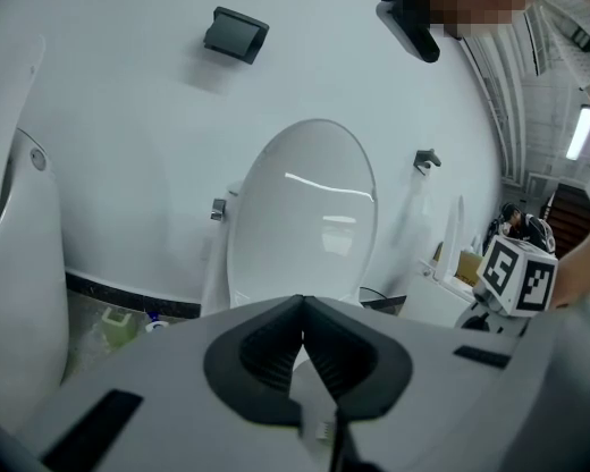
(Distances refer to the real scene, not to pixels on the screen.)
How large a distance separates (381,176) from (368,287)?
2.282 ft

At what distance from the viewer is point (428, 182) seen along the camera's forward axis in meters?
0.947

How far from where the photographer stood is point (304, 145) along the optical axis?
1.011 ft

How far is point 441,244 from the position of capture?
1.341 metres

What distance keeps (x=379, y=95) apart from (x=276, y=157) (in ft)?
2.378

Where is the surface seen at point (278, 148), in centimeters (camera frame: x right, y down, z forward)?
(-3.1, -16.0, 28.6)

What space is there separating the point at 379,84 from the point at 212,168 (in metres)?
0.825

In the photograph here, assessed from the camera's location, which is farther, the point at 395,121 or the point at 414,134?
the point at 414,134

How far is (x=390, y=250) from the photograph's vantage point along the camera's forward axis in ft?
3.299

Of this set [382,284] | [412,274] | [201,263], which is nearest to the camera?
[201,263]

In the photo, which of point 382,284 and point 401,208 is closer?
point 401,208

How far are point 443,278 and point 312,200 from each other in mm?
945

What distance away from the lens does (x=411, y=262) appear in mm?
1195

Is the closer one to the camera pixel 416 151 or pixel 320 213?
pixel 320 213

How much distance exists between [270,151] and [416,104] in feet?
3.414

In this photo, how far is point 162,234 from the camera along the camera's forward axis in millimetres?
495

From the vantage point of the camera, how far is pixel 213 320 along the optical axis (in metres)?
0.075

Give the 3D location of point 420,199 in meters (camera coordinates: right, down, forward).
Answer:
(0.835, -0.227, 0.964)

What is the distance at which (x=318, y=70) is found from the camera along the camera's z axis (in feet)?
1.516

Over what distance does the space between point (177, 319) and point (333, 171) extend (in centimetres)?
78.9

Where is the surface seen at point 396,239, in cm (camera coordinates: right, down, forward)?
(64.3, 3.7, 99.5)

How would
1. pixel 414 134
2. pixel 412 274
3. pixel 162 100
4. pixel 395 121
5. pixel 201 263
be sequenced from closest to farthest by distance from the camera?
pixel 162 100 → pixel 201 263 → pixel 395 121 → pixel 414 134 → pixel 412 274

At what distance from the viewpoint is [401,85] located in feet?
1.974
